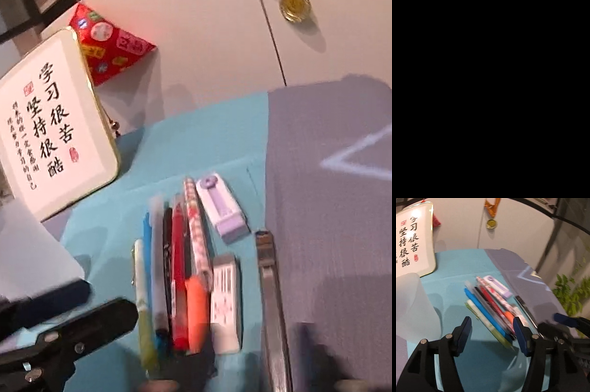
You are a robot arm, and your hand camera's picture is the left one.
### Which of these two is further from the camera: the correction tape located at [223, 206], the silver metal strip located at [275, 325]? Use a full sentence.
When the correction tape located at [223, 206] and the silver metal strip located at [275, 325] are compared by camera distance, the farther is the correction tape.

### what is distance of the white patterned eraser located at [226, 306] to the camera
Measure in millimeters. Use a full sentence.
Along the camera's viewing axis, the white patterned eraser located at [226, 306] is 157 mm out.

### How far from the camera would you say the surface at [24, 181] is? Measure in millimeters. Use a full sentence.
The range from the camera to the surface at [24, 181] is 389 mm.

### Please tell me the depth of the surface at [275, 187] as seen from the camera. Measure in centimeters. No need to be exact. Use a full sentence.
From the lens, the surface at [275, 187] is about 23 cm away.

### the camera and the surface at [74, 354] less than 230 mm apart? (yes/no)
yes

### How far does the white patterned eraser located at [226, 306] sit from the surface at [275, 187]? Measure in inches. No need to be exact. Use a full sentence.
distance from the surface at [275, 187] to the white patterned eraser located at [226, 306] is roughly 4 in

